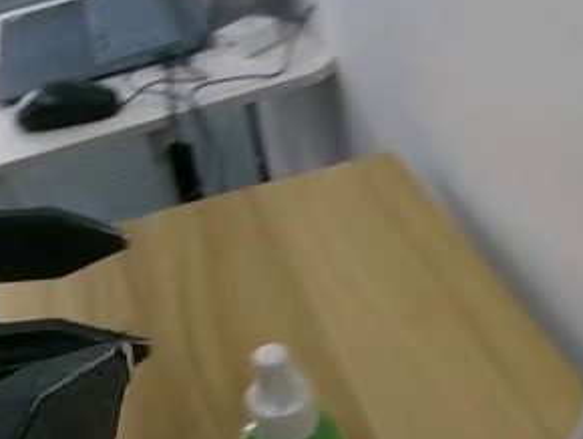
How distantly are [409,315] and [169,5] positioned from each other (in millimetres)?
629

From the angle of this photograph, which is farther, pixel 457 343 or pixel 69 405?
pixel 457 343

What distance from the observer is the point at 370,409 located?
364 mm

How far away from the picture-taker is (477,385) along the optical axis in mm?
365

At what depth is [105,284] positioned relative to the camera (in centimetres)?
49.6

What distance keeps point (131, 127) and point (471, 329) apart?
0.471 metres

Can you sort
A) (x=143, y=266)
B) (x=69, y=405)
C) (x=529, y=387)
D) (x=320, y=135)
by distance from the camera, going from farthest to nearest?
(x=320, y=135) > (x=143, y=266) > (x=529, y=387) > (x=69, y=405)

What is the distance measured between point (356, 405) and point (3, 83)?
65.1 centimetres

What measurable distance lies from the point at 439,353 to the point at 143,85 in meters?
0.521

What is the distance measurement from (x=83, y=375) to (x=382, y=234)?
1.309ft

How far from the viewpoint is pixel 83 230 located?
0.294 meters

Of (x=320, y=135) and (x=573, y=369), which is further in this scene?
(x=320, y=135)

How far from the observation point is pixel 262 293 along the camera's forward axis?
45.6 cm

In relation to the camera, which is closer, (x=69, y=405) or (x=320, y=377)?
(x=69, y=405)

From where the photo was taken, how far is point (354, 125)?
76.0cm

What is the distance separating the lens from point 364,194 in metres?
0.523

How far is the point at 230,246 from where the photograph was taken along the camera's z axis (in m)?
0.504

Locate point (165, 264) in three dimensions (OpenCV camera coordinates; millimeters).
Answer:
(-79, 30, 501)

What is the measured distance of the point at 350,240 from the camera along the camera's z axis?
0.483 metres

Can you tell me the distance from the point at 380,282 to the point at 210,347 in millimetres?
102

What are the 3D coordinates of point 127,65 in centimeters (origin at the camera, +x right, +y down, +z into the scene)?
(-16.9, -15.7, 83.9)

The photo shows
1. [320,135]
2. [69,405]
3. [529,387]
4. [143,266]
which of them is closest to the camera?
[69,405]

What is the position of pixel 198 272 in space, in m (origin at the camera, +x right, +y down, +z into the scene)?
(-0.057, 0.034, 0.487)
